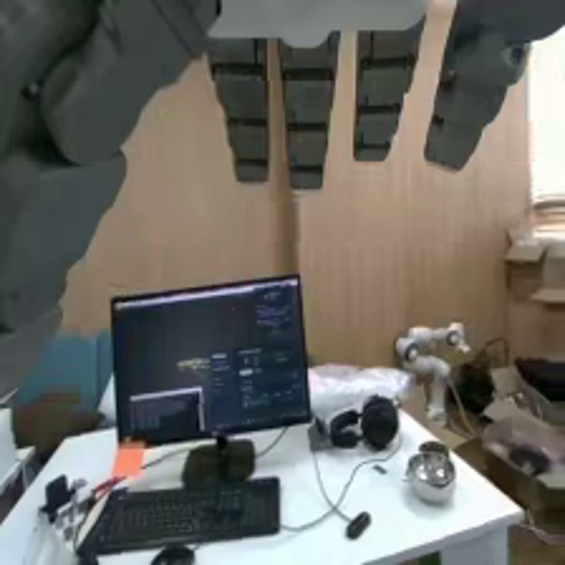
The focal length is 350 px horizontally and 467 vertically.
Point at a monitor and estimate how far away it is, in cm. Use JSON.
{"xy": [213, 361], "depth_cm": 97.9}
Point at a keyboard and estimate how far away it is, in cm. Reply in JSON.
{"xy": [250, 508], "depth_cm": 81.3}
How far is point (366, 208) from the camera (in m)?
2.772
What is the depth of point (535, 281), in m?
2.928
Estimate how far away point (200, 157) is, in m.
2.592
